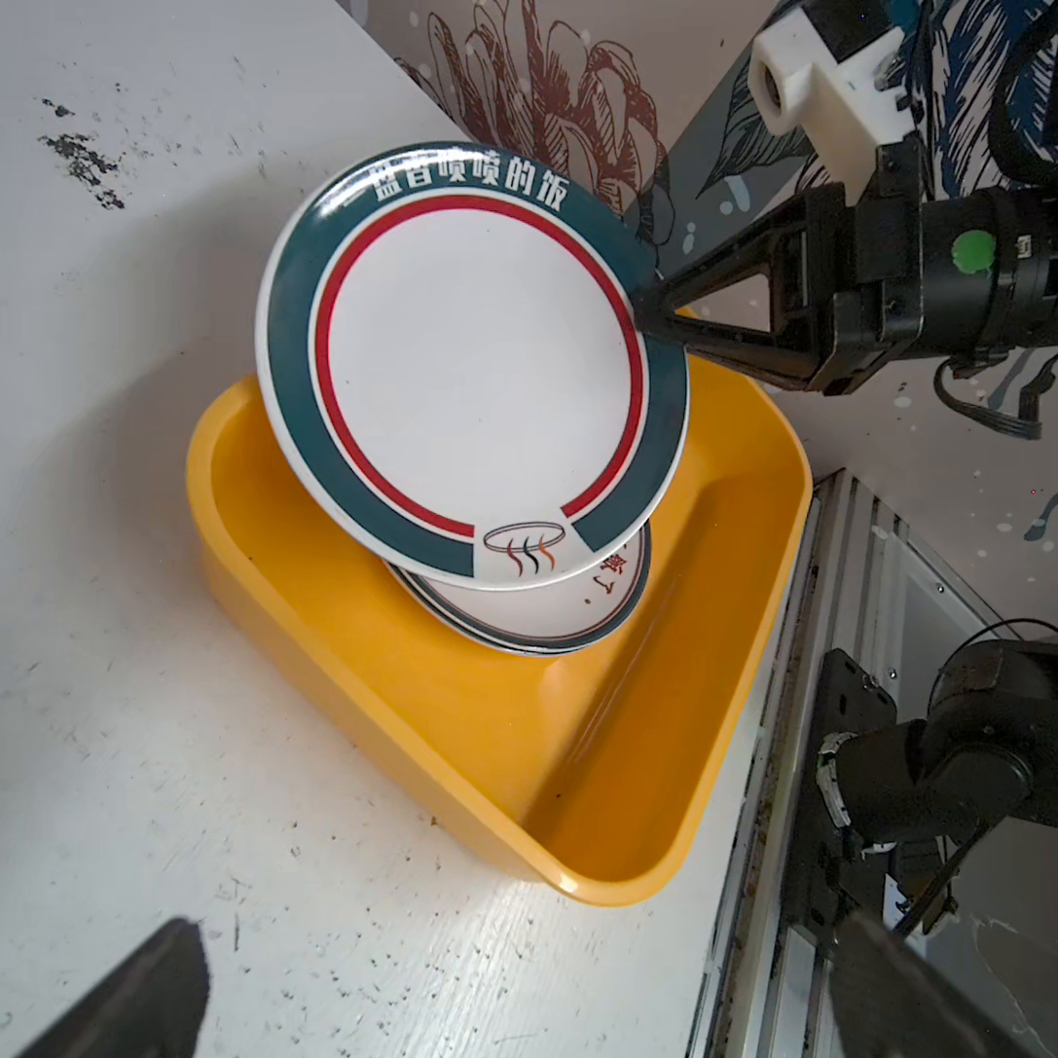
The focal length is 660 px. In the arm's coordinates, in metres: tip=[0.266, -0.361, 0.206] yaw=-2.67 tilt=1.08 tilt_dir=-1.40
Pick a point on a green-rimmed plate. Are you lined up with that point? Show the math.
Green-rimmed plate: pixel (479, 411)
Going straight down, the gripper lands at: (252, 978)
Error right in the image ≈ 0.037 m
Error up in the image ≈ 0.191 m
Image right, in the arm's axes = (cos(yaw), sin(yaw)) = (cos(-2.67), sin(-2.67)) = (-0.891, -0.454)
Image up, in the arm's axes = (-sin(yaw), cos(yaw)) = (0.454, -0.891)
Move = error right × image right + error up × image up = 0.037 × (-0.891, -0.454) + 0.191 × (0.454, -0.891) = (0.054, -0.187) m
Target = tip + move = (0.266, -0.361) + (0.054, -0.187) = (0.320, -0.548) m
Distance to move = √(0.054² + (-0.187)²) = 0.195 m
Lined up (within 0.02 m)? 0.195 ≥ 0.02, so no
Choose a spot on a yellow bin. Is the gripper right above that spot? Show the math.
Yellow bin: pixel (564, 756)
Going straight down, the gripper lands at: (252, 978)
Error right in the image ≈ 0.136 m
Error up in the image ≈ 0.092 m
Image right, in the arm's axes = (cos(yaw), sin(yaw)) = (cos(-2.67), sin(-2.67)) = (-0.891, -0.454)
Image up, in the arm's axes = (-sin(yaw), cos(yaw)) = (0.454, -0.891)
Move = error right × image right + error up × image up = 0.136 × (-0.891, -0.454) + 0.092 × (0.454, -0.891) = (-0.079, -0.144) m
Target = tip + move = (0.266, -0.361) + (-0.079, -0.144) = (0.187, -0.505) m
Distance to move = √((-0.079)² + (-0.144)²) = 0.164 m
Lined up (within 0.02 m)? 0.164 ≥ 0.02, so no
